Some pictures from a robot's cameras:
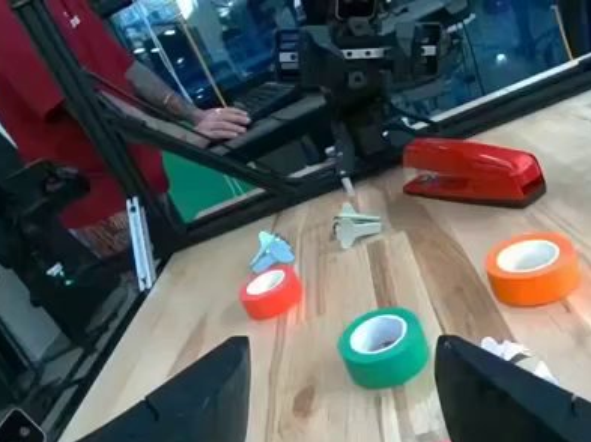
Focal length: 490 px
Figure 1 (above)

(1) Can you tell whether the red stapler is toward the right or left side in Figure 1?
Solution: right
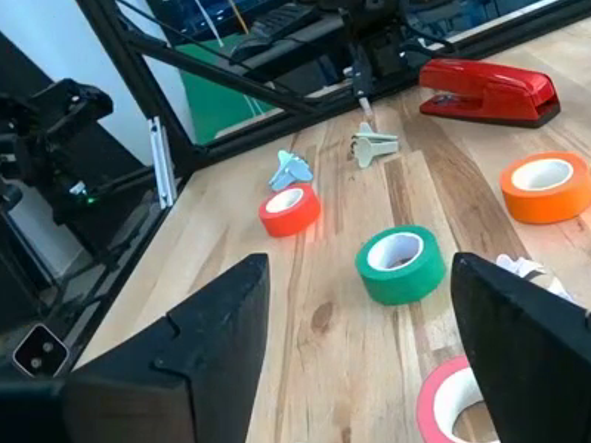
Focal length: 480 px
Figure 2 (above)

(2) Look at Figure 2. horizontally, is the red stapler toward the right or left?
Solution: right
